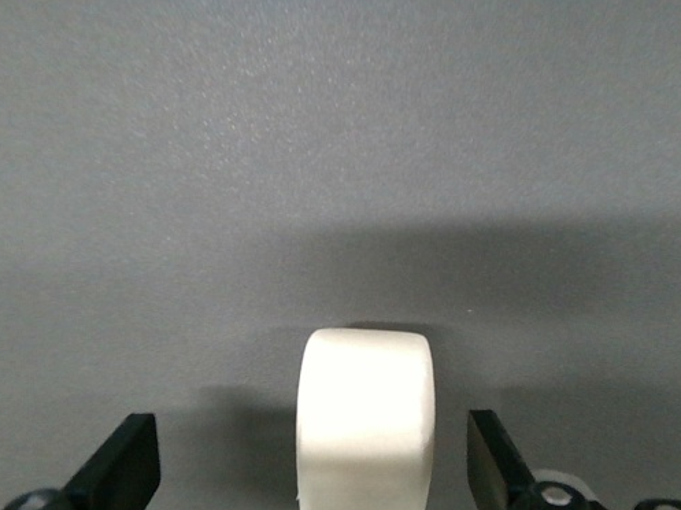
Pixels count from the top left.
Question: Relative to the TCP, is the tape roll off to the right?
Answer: Yes.

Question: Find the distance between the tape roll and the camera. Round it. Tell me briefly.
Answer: Looks like 14 centimeters.

